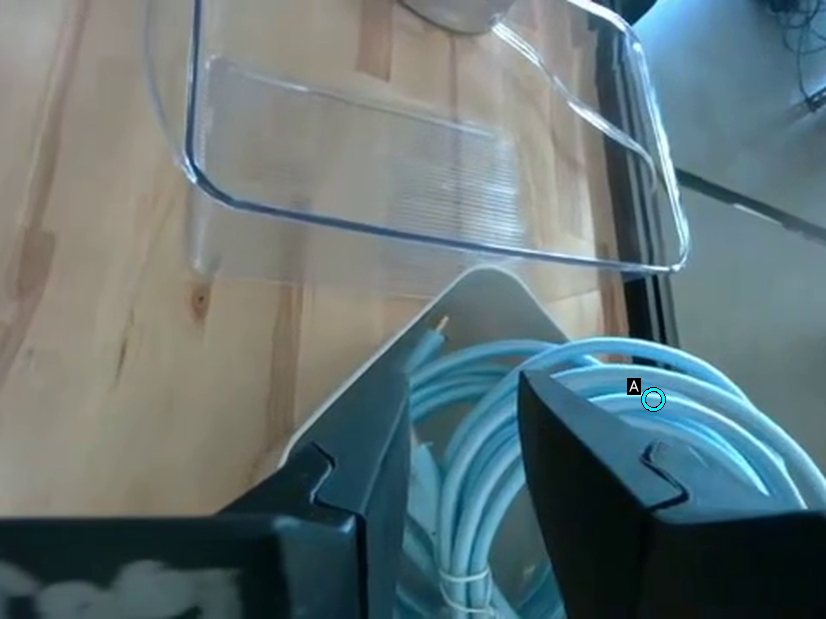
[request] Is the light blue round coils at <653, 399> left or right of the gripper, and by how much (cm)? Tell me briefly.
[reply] 7.2cm right, approximately.
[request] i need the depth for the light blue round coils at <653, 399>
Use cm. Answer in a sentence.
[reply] It's 20.3cm away.
